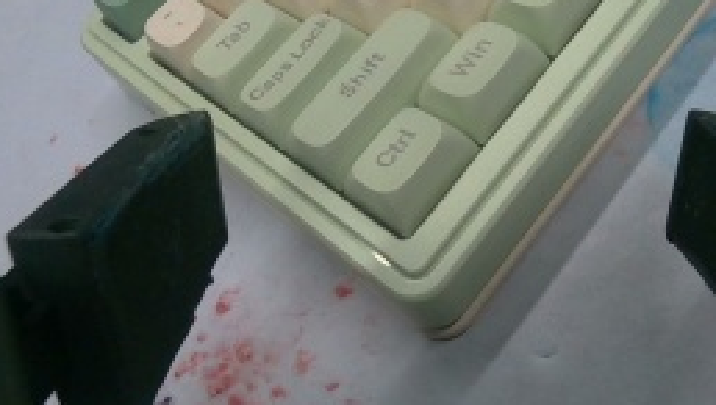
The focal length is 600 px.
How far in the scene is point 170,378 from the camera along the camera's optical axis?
147 mm

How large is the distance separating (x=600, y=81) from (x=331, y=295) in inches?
2.91

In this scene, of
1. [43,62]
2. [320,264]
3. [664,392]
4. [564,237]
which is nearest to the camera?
[664,392]

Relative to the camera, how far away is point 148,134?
0.095 metres

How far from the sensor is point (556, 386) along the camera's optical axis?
108 mm

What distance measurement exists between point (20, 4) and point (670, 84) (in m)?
0.268

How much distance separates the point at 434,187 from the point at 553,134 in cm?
2.5

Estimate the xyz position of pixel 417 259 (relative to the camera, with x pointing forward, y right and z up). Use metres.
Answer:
(0.108, 0.011, -0.010)

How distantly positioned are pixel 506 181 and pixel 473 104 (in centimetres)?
1.6

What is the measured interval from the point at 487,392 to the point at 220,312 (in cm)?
6.9

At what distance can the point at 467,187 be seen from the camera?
0.110 metres

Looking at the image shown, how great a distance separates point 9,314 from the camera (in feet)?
0.225

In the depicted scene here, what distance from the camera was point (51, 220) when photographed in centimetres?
7.4

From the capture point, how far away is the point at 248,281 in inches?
5.91

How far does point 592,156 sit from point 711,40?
0.040 m

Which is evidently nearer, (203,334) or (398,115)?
(398,115)

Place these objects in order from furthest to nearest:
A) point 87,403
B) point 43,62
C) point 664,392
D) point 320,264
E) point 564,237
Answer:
point 43,62 > point 320,264 > point 564,237 > point 664,392 > point 87,403

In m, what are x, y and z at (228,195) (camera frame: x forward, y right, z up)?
(0.167, -0.034, 0.002)

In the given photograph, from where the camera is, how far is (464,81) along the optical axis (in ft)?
0.370

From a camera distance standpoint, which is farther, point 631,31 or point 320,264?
point 320,264

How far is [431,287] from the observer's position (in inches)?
4.22

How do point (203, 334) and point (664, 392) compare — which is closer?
point (664, 392)

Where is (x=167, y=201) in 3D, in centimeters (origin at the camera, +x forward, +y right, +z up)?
(8.6, -2.6, 0.0)
